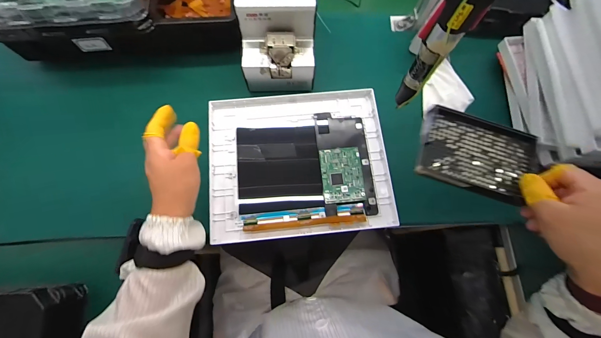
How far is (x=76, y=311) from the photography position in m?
0.416

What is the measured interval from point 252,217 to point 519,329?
0.397 metres

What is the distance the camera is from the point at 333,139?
483 mm

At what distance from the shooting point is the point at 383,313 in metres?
0.397

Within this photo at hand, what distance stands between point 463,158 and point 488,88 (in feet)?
1.059

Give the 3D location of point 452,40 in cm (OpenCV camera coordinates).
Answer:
(17.0, -14.3, 29.4)

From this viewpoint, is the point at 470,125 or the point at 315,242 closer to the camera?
the point at 470,125

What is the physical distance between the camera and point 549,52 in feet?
1.314

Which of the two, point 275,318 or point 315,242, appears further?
point 315,242

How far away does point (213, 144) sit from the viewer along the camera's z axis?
1.536ft

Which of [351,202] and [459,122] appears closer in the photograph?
[459,122]

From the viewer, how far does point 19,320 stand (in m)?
0.359

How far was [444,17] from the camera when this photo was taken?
0.281m

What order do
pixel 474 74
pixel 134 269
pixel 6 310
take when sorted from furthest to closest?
pixel 474 74
pixel 6 310
pixel 134 269

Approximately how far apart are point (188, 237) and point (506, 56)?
61.7cm

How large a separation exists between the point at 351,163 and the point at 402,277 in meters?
0.739

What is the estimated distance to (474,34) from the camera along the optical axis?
0.558 metres

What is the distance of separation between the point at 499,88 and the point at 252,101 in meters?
0.482

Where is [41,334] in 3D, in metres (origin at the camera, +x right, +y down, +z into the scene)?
(-0.343, 0.219, 0.349)

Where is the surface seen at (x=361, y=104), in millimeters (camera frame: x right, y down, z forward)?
(115, -122, 503)

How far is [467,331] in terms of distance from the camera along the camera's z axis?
70.9 centimetres

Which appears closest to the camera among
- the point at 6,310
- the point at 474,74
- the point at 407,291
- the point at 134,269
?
the point at 134,269

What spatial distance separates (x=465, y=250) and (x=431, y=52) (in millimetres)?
639
